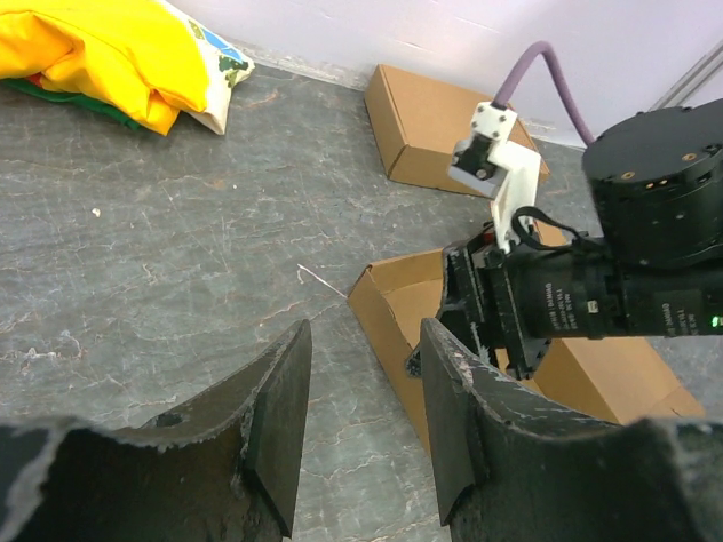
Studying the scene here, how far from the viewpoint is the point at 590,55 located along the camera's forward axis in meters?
0.776

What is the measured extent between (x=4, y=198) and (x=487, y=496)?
48.8cm

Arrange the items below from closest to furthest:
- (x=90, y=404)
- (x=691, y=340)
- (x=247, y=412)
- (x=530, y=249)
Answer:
(x=247, y=412) → (x=530, y=249) → (x=90, y=404) → (x=691, y=340)

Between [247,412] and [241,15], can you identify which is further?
[241,15]

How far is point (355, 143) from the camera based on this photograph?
2.126 feet

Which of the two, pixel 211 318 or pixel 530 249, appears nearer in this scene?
pixel 530 249

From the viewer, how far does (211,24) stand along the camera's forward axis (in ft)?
2.034

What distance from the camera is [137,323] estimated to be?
38.3 cm

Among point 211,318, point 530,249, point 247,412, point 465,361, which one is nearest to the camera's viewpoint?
point 247,412

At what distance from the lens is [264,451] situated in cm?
8.2

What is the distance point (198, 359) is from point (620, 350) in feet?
1.528

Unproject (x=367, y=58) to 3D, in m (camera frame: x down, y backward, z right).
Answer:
(-0.333, -0.699, 0.010)

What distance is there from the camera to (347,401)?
41.4 centimetres

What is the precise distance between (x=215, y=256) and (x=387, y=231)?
21.6 centimetres

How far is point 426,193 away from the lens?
0.641m

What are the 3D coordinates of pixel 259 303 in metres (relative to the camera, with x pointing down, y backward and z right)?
(0.032, -0.438, -0.100)

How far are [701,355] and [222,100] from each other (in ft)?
2.576

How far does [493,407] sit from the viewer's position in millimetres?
77

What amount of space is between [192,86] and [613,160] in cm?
44.6

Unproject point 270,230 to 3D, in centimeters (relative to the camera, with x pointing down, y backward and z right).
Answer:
(-4.5, -49.6, -10.1)

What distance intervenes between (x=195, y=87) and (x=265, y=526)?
1.673ft

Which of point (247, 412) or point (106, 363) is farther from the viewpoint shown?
point (106, 363)

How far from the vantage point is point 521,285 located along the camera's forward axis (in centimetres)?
26.9
